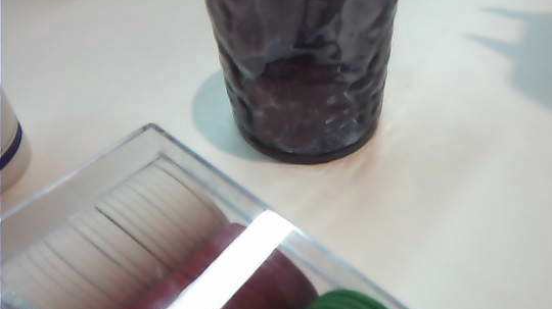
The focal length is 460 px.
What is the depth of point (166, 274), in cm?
13.9
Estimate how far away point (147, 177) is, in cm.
15.1
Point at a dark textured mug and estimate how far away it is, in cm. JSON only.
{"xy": [302, 59], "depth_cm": 16.8}
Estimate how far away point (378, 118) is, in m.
0.22
